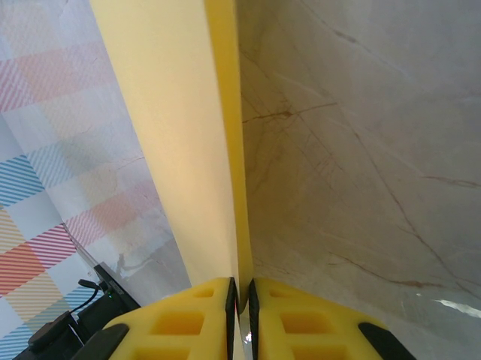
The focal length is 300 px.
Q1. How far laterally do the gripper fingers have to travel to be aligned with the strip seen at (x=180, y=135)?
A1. left by 2 centimetres

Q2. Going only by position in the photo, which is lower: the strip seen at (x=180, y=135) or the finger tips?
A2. the finger tips

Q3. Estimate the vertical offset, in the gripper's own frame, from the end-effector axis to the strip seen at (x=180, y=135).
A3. up by 4 centimetres

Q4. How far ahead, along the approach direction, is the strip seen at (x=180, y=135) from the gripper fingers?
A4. 4 centimetres

